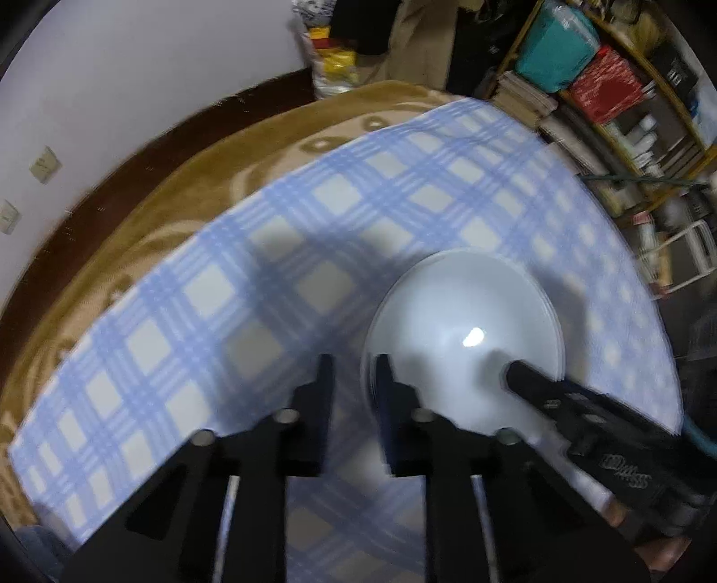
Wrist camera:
The distance between the lens and the spot at (288, 157) is twenty-two centimetres.
For the spot at (191, 443) versus the spot at (546, 414), closer to the camera is the spot at (191, 443).
In this image, the depth of the spot at (475, 224) is roughly twenty centimetres.
Subtracting the depth of the spot at (503, 126) from that of the spot at (283, 78) gives forty-seven centimetres.
The spot at (546, 414) lies at a distance from the spot at (503, 126) of about thirty-six centimetres.
The segment joining the spot at (191, 443) and the spot at (475, 224) has a length of twenty-two centimetres.
